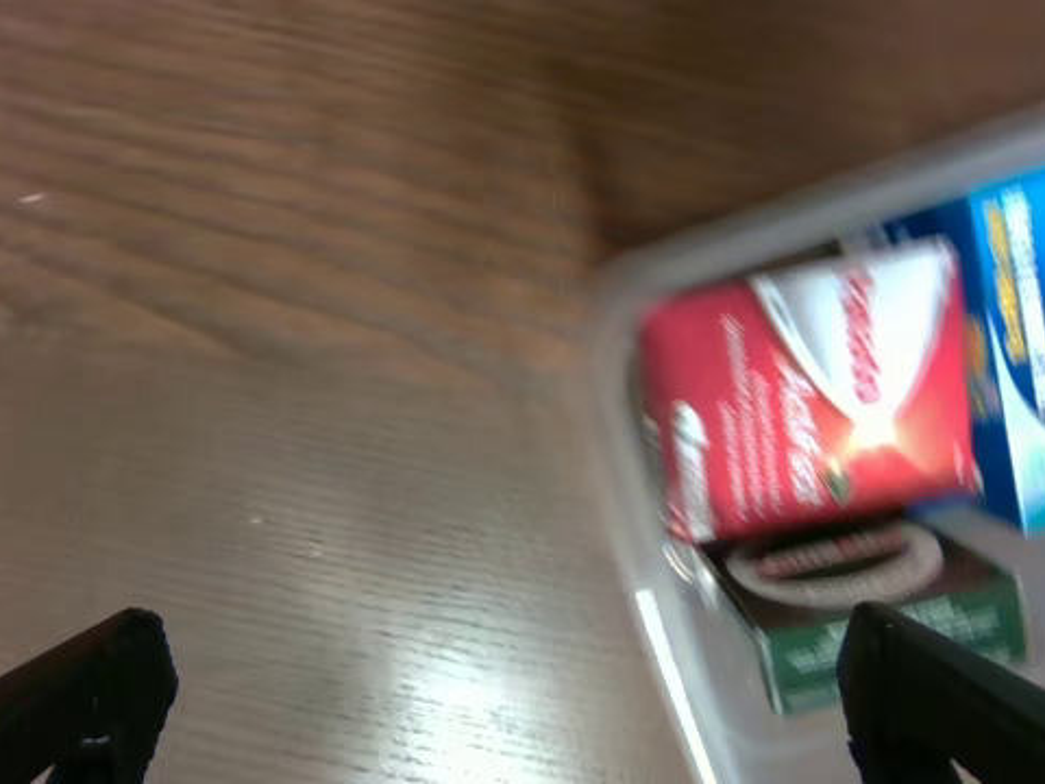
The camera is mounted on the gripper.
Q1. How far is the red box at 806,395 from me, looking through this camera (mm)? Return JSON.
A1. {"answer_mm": 193}

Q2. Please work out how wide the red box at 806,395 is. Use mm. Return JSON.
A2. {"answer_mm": 84}

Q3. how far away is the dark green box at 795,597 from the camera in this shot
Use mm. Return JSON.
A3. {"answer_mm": 183}

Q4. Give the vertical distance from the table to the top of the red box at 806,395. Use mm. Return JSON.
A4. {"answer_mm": 36}

